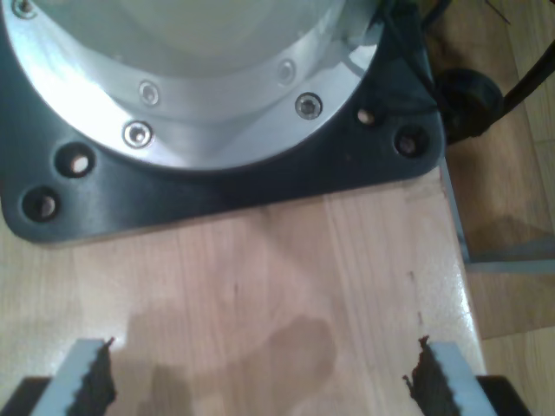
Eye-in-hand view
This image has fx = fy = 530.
Which has the larger depth value, the point at (x=88, y=361) or the bare wooden table at (x=286, y=287)?
The bare wooden table at (x=286, y=287), I'd say.
Which has the larger depth value, the point at (x=430, y=373) or the point at (x=305, y=100)?
The point at (x=305, y=100), I'd say.
Which has the larger depth value, the point at (x=519, y=119) or the point at (x=440, y=176)?
The point at (x=519, y=119), I'd say.
Which has the larger depth value, the point at (x=212, y=55) or the point at (x=420, y=388)?
The point at (x=420, y=388), I'd say.
Next, the distance between the bare wooden table at (x=286, y=287) and the point at (x=212, y=55).
Around 10.0 centimeters, point to point.
